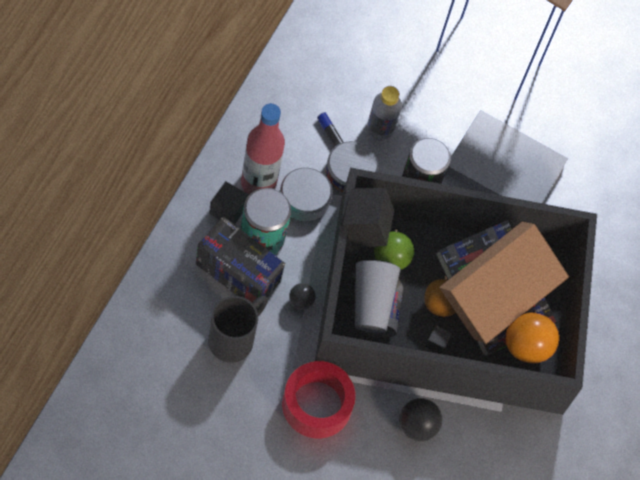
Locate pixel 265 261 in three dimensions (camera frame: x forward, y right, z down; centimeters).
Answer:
(263.0, -8.5, 3.3)

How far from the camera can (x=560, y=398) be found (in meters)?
2.599

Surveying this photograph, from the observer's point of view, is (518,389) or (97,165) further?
(97,165)

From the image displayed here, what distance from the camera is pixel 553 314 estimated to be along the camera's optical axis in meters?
2.727

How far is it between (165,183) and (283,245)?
0.806 meters

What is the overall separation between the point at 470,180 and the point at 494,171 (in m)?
0.044

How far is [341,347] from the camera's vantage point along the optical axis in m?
2.549

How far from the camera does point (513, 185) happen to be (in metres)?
2.794

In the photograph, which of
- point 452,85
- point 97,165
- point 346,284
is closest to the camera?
point 346,284

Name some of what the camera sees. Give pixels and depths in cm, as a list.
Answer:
- can [267,218]: 262.5 cm
- box [504,282]: 257.5 cm

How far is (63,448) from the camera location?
8.342ft

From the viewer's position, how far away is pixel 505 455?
8.589 feet

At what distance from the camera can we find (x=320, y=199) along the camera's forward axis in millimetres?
2733

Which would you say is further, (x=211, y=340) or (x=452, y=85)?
(x=452, y=85)

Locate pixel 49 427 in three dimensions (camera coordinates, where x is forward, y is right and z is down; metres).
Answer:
(2.554, -0.409, 0.283)

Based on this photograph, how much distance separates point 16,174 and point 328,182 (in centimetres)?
94.3

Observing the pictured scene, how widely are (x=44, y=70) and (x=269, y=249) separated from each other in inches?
42.27

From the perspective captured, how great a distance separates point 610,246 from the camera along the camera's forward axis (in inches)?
110.13
